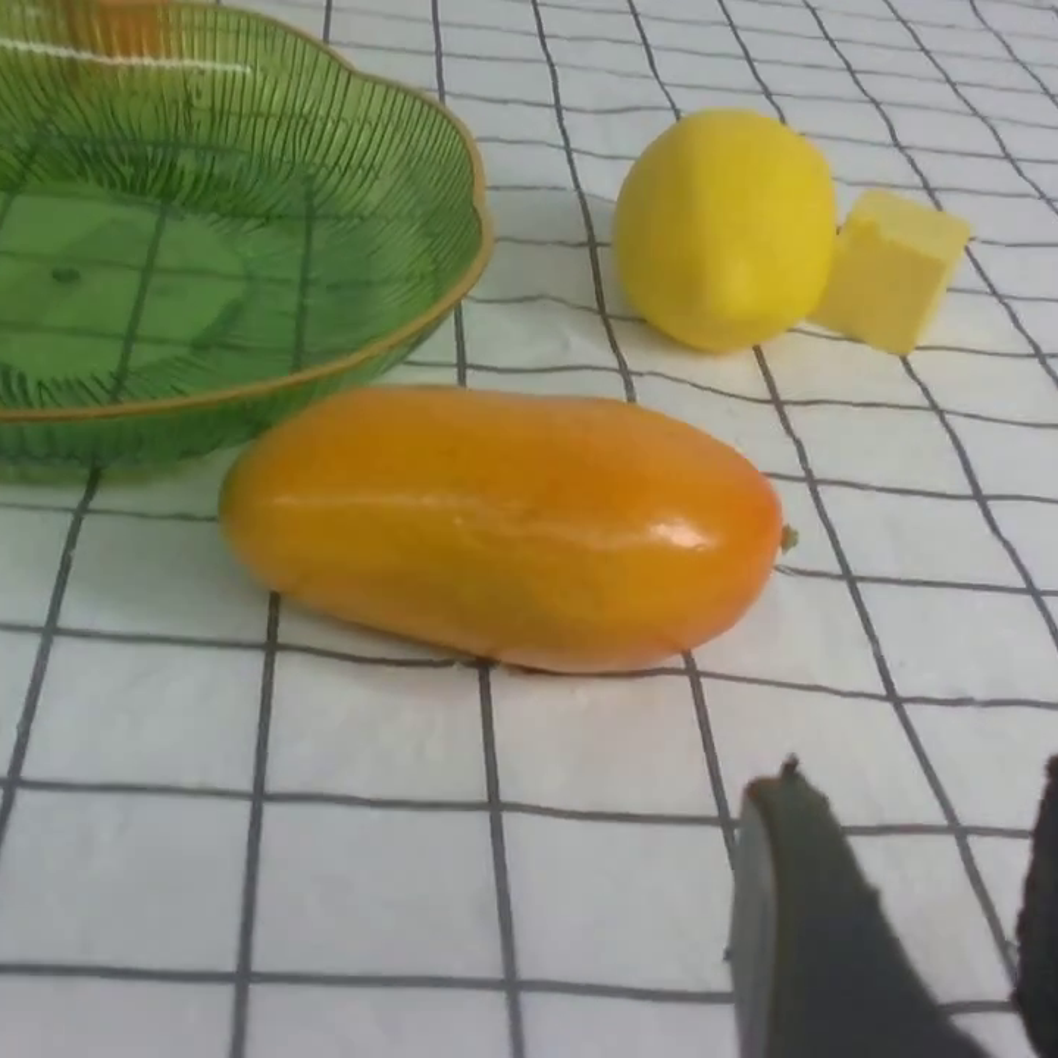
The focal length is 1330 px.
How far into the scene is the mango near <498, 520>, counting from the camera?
10.4 inches from the camera.
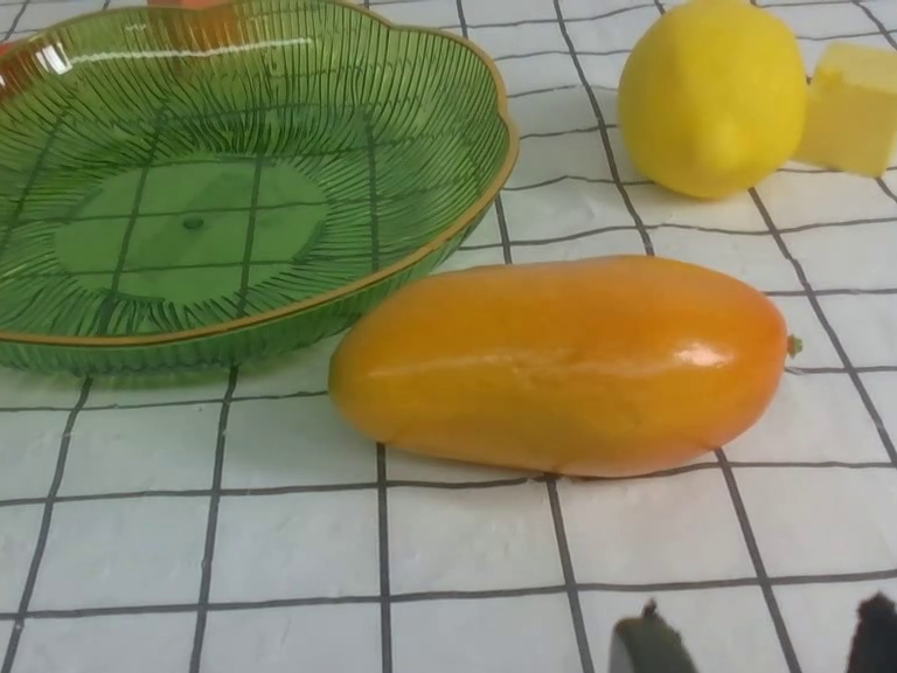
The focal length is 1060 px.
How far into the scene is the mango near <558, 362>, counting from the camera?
10.4 inches from the camera.
